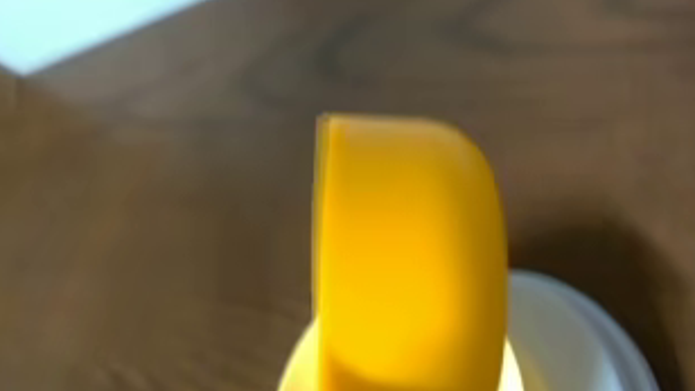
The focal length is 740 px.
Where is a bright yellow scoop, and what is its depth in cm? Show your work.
Pixel: (411, 261)
Edge pixels: (314, 287), (506, 287)
Size in the image = 506 - 314 = 192 px
Physical size ≈ 3.0 cm
Depth = focal length × physical size / size in the image = 740 × 3.0 / 192 = 11.6 cm
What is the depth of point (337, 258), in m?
0.109
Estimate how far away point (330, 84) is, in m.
0.491
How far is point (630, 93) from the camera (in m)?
0.334
